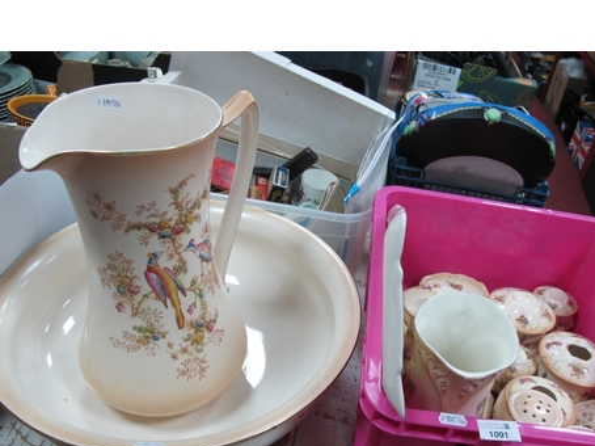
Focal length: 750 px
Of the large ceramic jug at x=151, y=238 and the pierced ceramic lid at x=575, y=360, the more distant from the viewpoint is the pierced ceramic lid.
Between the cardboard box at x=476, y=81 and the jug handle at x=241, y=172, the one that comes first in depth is the jug handle.
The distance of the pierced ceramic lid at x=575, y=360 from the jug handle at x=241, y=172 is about 44.8 cm.
